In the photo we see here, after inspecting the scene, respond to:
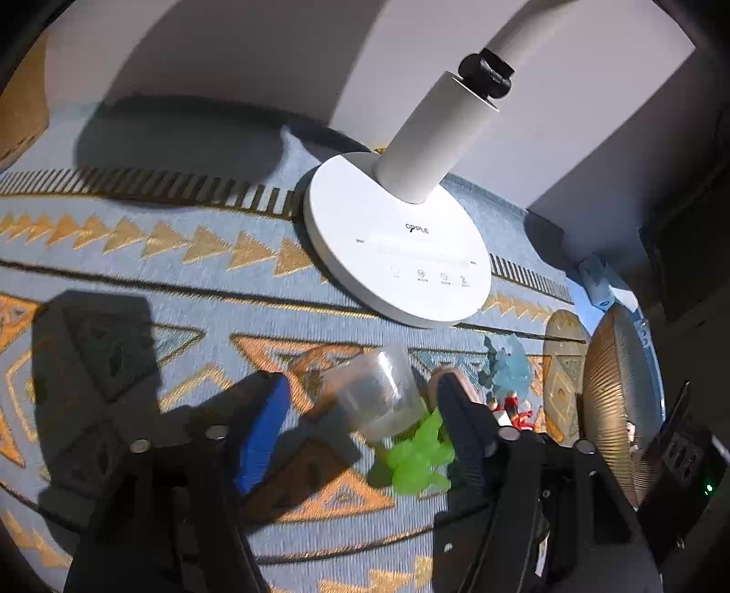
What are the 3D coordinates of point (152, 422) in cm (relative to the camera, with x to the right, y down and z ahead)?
(-9.0, 5.1, 8.8)

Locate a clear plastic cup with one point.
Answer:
[374,392]

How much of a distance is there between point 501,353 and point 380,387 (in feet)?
0.41

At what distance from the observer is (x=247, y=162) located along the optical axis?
6.87 inches

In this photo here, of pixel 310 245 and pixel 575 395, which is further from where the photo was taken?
pixel 575 395

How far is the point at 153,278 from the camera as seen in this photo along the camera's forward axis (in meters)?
0.11

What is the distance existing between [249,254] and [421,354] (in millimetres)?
117

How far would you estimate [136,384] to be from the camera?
0.09 meters

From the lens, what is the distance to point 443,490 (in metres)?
0.13

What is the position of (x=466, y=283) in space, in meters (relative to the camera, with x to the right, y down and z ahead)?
(0.076, -0.015, 0.191)

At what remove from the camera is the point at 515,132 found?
0.704 ft

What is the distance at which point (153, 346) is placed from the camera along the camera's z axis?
0.10 meters

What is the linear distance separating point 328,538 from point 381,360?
0.09 metres

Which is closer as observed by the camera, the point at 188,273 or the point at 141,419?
the point at 141,419

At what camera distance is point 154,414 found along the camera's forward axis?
0.09m

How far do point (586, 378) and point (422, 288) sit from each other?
22.0cm

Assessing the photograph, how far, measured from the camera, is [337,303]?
0.16m
